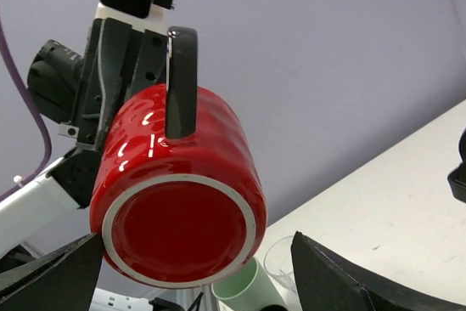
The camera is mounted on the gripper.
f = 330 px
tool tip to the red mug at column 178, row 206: 18 mm
